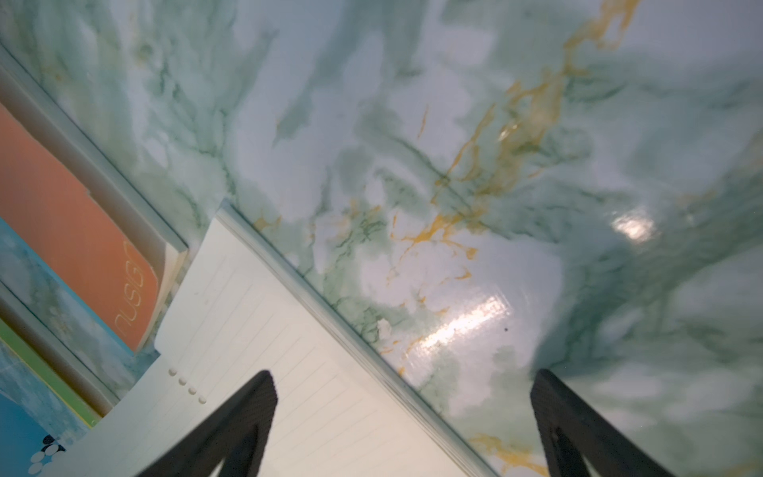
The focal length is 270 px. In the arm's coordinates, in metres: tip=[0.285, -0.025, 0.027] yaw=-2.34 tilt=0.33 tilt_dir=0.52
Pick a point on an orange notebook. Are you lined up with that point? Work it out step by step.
Orange notebook: pixel (93, 259)
Where the gripper would land: (409, 344)
Gap right in the picture ≈ -0.204 m
Gap up in the picture ≈ 0.005 m
Picture right, in the arm's axes = (cos(yaw), sin(yaw)) = (cos(-2.34), sin(-2.34)) = (-0.696, -0.718)
Picture up, in the arm's axes = (-sin(yaw), cos(yaw)) = (0.718, -0.696)
Move = gap right * picture right + gap up * picture up = -0.204 * (-0.696, -0.718) + 0.005 * (0.718, -0.696) = (0.146, 0.143) m
Goal = tip + move = (0.285, -0.025) + (0.146, 0.143) = (0.431, 0.118) m
Length of the move = sqrt(0.146^2 + 0.143^2) = 0.204 m
Lined up (within 0.02 m)? 0.204 >= 0.02, so no
